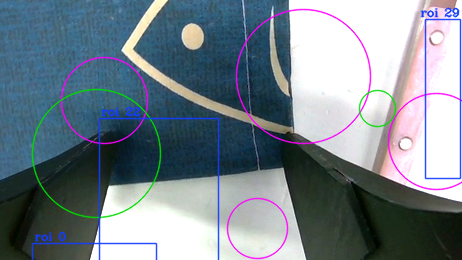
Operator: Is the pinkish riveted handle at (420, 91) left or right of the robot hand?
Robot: right
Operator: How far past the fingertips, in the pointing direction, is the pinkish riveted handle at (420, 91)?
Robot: 0.5 inches
